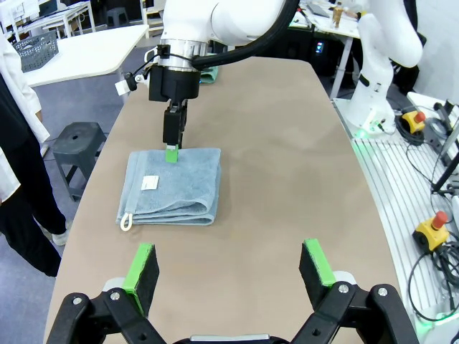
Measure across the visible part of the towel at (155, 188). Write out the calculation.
True span: about 19.0 cm
Edge pixels: (121, 190), (219, 187)
Apparent span = sqrt((219 - 121)^2 + (190 - 187)^2) = 98 px
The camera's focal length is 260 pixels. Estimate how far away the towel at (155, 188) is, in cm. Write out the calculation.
Distance = focal length * true span / apparent span = 260 * 19.0 / 98 = 50.4 cm
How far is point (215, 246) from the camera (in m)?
0.419
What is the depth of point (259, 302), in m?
0.358
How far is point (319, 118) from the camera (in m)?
0.656
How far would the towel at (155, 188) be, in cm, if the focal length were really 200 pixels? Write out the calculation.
Distance = focal length * true span / apparent span = 200 * 19.0 / 98 = 38.8 cm
